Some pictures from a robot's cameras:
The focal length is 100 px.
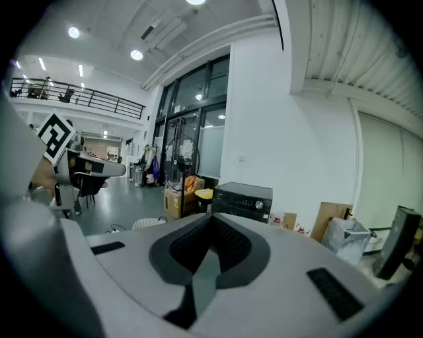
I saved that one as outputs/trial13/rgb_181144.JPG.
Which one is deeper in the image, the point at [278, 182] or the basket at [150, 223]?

The point at [278, 182].

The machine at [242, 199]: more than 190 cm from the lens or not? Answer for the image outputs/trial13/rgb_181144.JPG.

No.

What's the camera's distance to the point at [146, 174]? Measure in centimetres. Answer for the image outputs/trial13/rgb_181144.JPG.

329 cm.

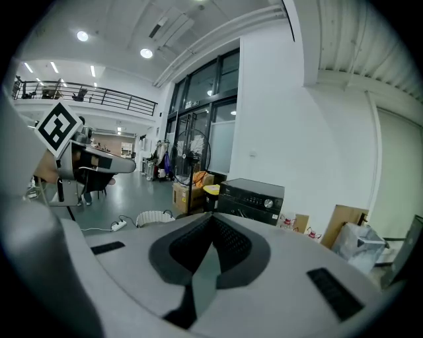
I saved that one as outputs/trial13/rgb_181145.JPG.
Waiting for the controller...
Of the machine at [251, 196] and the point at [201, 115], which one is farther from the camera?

The point at [201, 115].

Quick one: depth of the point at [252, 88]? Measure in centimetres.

148 cm.

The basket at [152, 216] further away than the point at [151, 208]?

No.

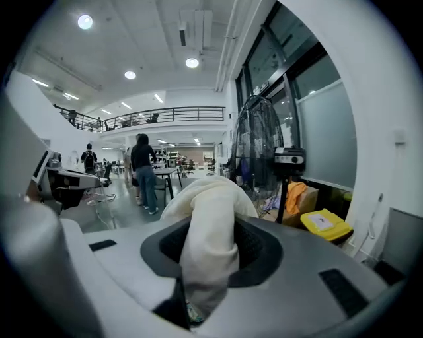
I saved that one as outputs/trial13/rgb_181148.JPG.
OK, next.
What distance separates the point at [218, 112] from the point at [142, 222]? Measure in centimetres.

548 cm.

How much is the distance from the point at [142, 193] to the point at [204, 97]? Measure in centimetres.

543 cm.

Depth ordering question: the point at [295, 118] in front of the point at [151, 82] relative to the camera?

Yes.

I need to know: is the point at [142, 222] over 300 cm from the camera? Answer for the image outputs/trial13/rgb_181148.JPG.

No.

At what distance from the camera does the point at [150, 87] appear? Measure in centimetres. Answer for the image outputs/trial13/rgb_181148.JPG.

414 cm.

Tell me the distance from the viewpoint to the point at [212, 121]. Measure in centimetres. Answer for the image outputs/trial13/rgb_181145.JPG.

255 cm.

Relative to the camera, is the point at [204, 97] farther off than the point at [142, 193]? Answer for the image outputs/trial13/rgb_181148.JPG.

Yes.

